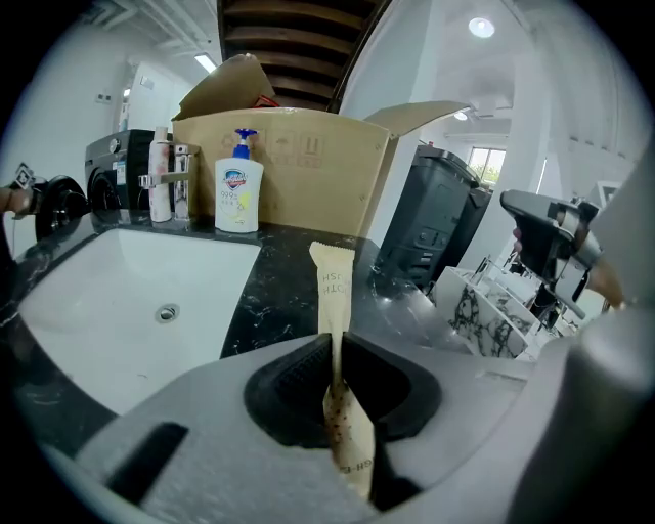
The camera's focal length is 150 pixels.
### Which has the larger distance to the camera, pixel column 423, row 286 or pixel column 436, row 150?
pixel column 423, row 286

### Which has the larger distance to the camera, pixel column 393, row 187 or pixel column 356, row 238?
pixel column 393, row 187

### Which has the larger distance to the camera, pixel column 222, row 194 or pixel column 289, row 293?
pixel column 222, row 194

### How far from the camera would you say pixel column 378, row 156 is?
29.9 centimeters

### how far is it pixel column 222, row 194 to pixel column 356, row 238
33.7 centimeters

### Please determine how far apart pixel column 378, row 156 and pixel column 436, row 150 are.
63.3 centimeters

